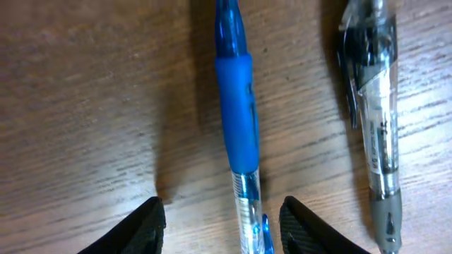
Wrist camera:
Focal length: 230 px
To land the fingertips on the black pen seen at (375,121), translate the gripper 2.0 inches right, 1.6 inches up and 0.0 inches forward.
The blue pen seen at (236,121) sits 1.6 inches from the gripper's fingertips.
